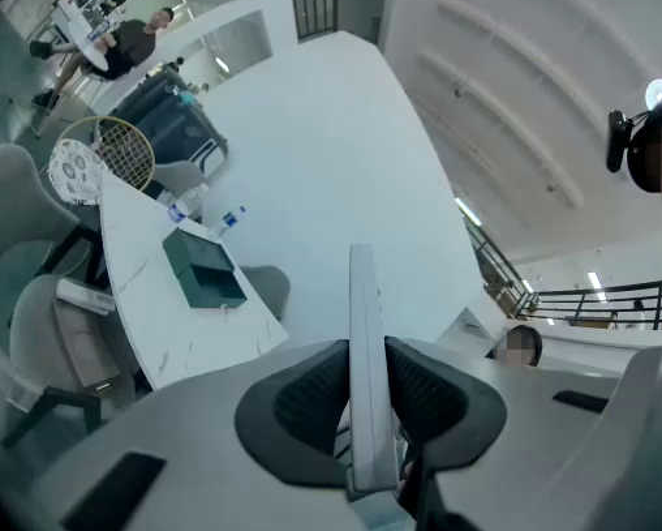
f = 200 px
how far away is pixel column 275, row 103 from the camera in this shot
Its depth is about 1820 millimetres.
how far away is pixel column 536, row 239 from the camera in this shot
Its depth is about 3579 millimetres.
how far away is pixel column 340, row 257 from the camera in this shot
Its depth is about 1614 millimetres.
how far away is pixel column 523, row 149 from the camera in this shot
Its depth is about 2775 millimetres.
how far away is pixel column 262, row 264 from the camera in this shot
Its depth is about 1654 millimetres.
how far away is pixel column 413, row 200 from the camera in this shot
Its depth is about 1611 millimetres.
